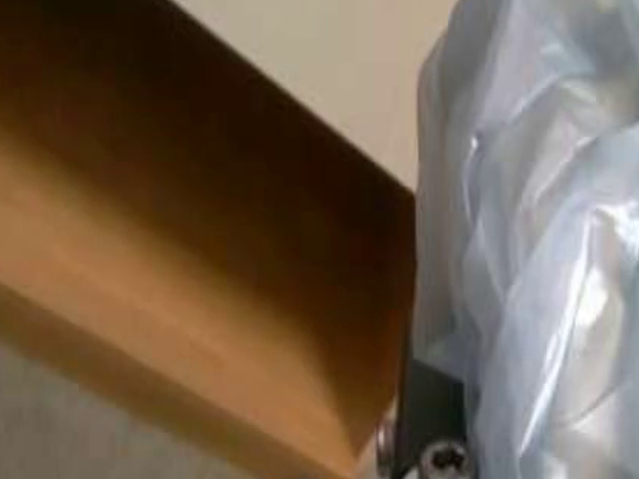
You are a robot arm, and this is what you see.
Prompt: nearer the camera? point (575,3) or point (45,358)
Return JSON.
Response: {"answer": "point (575,3)"}

Prompt: Relative to the camera, is point (170,210) farther off than point (519,145)? Return JSON.
Response: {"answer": true}

Prompt: What distance is point (107,391) from the camera at (meters)? Return JSON.
Response: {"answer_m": 0.552}

Prompt: For this image, determine the depth of point (490,154). [meters] Return JSON.
Response: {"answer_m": 0.116}

Prompt: Depth estimate for point (220,459), please. [meters] Return JSON.
Response: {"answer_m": 0.583}

